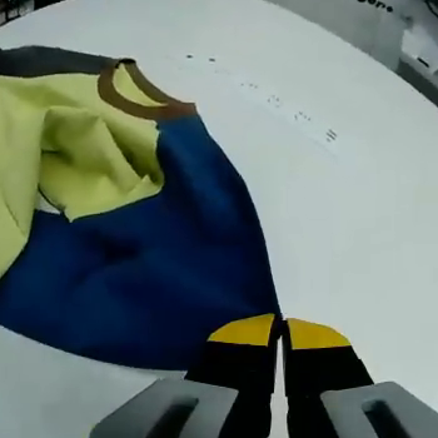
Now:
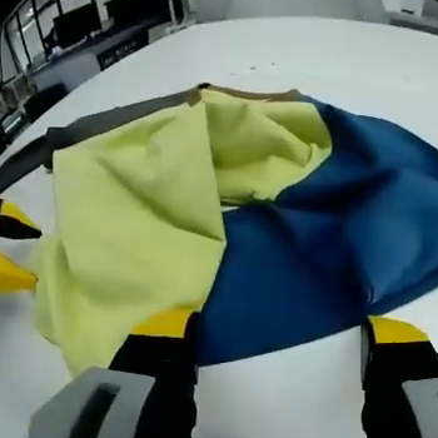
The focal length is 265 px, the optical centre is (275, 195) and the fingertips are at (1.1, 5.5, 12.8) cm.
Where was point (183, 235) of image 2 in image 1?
[5, 214]
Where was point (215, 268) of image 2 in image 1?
[13, 258]
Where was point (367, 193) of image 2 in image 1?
[140, 255]
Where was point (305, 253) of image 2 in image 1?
[70, 281]
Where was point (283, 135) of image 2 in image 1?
[114, 160]
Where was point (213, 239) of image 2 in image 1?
[20, 232]
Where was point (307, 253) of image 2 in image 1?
[71, 282]
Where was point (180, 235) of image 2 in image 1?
[3, 213]
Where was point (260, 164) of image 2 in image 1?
[96, 177]
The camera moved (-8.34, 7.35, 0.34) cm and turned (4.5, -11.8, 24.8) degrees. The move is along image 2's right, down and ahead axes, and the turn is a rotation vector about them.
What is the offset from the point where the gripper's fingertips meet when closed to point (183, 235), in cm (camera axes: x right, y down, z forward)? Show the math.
In image 1: (5, 214)
Lens distortion: too large to triangulate
Depth ~ 14.5 cm
Right of the camera ~ -5.3 cm
Down from the camera ~ 2.3 cm
Offset = (right, down, depth) - fingertips = (-5.3, 2.3, 14.5) - (1.1, 5.5, 12.8) = (-6.4, -3.2, 1.7) cm
If I closed now, would that point be between the fingertips? no
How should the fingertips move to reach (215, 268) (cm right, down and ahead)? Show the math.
In image 1: (13, 258)
Lens distortion: too large to triangulate
Depth ~ 13.6 cm
Right of the camera ~ -3.2 cm
Down from the camera ~ 3.9 cm
Offset = (right, down, depth) - fingertips = (-3.2, 3.9, 13.6) - (1.1, 5.5, 12.8) = (-4.3, -1.6, 0.8) cm
If I closed now, would that point be between the fingertips? maybe
